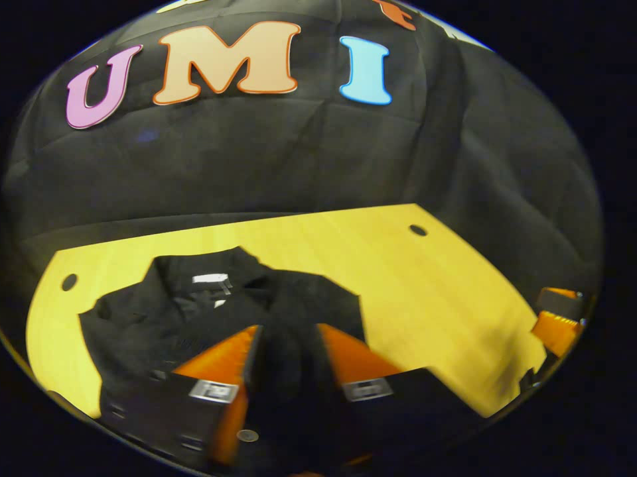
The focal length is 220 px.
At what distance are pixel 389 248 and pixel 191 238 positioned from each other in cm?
41.8

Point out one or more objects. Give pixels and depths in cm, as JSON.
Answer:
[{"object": "whole black garment", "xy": [174, 311], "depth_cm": 21.7}, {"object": "pale neck label", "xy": [212, 279], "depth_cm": 27.7}]

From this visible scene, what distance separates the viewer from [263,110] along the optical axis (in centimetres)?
38.1

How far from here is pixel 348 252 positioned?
1.346ft

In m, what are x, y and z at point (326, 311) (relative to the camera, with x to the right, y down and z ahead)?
(0.013, 0.112, 0.269)

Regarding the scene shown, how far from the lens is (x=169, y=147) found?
1.147 ft

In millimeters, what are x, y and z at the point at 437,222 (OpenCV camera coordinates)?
(388, -57, 600)

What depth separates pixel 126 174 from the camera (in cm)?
33.1

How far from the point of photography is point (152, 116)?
0.280 metres

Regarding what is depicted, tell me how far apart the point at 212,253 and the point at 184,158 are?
0.287m

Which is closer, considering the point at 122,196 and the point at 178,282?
the point at 178,282

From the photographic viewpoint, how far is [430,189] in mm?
611

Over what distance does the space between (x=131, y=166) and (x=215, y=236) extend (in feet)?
1.041

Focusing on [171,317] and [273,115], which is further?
[273,115]

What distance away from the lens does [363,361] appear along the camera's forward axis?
87 millimetres

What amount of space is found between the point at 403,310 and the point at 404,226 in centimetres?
29.8

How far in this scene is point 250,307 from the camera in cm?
24.5

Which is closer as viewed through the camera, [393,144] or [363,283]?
[363,283]
